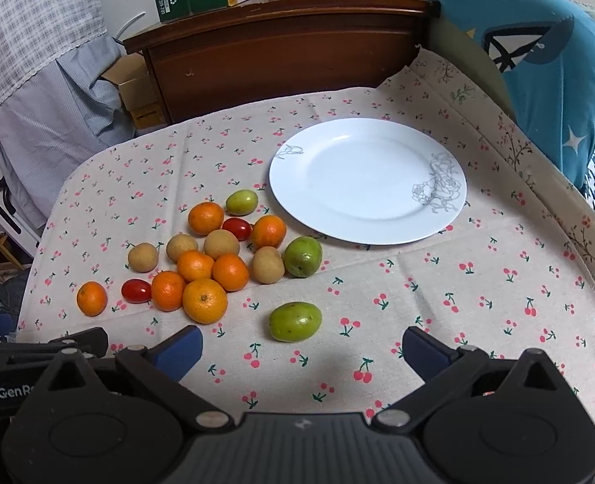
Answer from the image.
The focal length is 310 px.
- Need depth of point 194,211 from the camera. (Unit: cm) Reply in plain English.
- From the lens, point 194,211 is about 27.6 centimetres away.
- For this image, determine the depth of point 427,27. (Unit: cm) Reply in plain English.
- Point 427,27 sits 37.9 centimetres from the camera.
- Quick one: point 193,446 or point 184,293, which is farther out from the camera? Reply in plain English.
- Between point 184,293 and point 193,446, the one lying at greater depth is point 184,293.
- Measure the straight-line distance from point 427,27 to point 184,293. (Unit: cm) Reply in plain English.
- Measured point to point, point 427,27 and point 184,293 are 51.4 centimetres apart.
